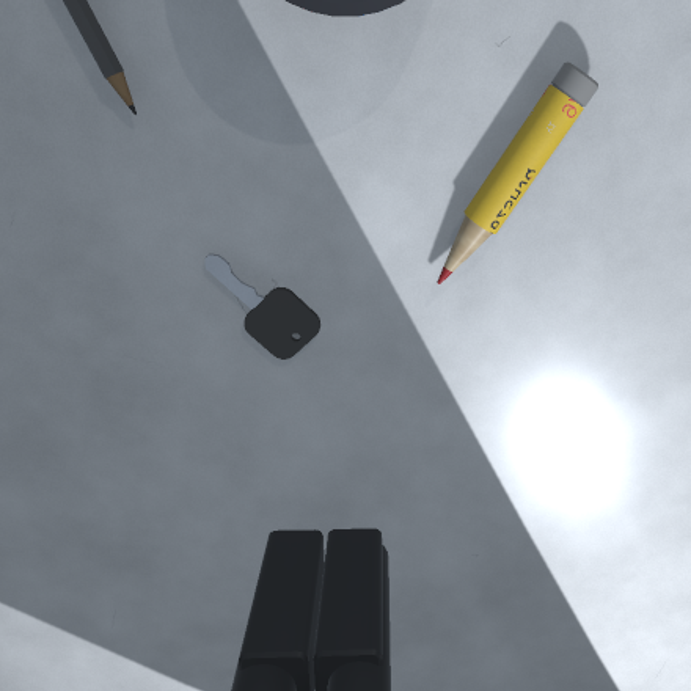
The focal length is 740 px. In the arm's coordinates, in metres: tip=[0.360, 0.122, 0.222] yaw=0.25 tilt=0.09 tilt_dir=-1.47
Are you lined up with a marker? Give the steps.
Marker: at (522, 162)
Where the gripper would land: (364, 228)
Offset right in the image ≈ 0.060 m
Offset up in the image ≈ 0.030 m
Image right, in the arm's axes = (cos(yaw), sin(yaw)) = (cos(0.25), sin(0.25)) = (0.969, 0.247)
Image up, in the arm's axes = (-sin(yaw), cos(yaw)) = (-0.247, 0.969)
Move = offset right × image right + offset up × image up = 0.060 × (0.969, 0.247) + 0.030 × (-0.247, 0.969) = (0.051, 0.044) m
Goal = tip + move = (0.360, 0.122) + (0.051, 0.044) = (0.411, 0.166) m
Distance to move = √(0.051² + 0.044²) = 0.067 m
Lined up (within 0.02 m)? 0.067 ≥ 0.02, so no
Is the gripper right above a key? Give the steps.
Key: at (269, 313)
Where the gripper would land: (364, 228)
Offset right in the image ≈ -0.041 m
Offset up in the image ≈ -0.036 m
Image right, in the arm's axes = (cos(yaw), sin(yaw)) = (cos(0.25), sin(0.25)) = (0.969, 0.247)
Image up, in the arm's axes = (-sin(yaw), cos(yaw)) = (-0.247, 0.969)
Move = offset right × image right + offset up × image up = -0.041 × (0.969, 0.247) + (-0.036) × (-0.247, 0.969) = (-0.031, -0.045) m
Goal = tip + move = (0.360, 0.122) + (-0.031, -0.045) = (0.329, 0.077) m
Distance to move = √((-0.031)² + (-0.045)²) = 0.055 m
Lined up (within 0.02 m)? 0.055 ≥ 0.02, so no
